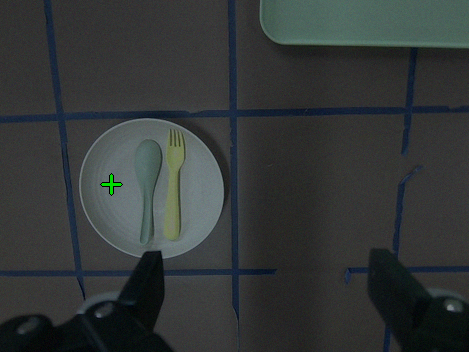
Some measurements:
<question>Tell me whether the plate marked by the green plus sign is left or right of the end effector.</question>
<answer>left</answer>
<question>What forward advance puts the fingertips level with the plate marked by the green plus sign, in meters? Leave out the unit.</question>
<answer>0.327</answer>
